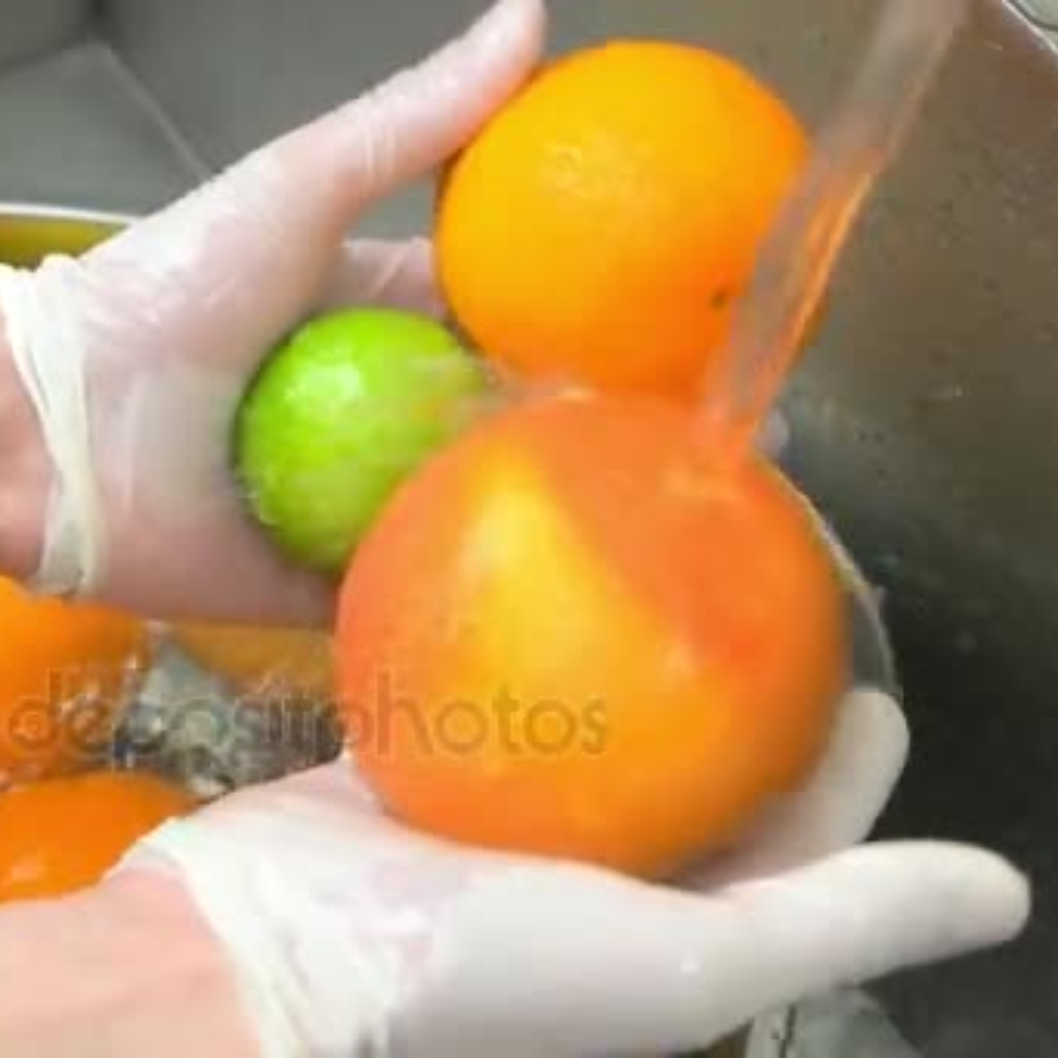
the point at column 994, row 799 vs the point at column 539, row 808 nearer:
the point at column 539, row 808
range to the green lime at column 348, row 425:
29 inches
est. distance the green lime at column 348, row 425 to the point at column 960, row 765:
7 inches
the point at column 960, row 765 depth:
33 inches
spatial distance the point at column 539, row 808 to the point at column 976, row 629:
8 inches
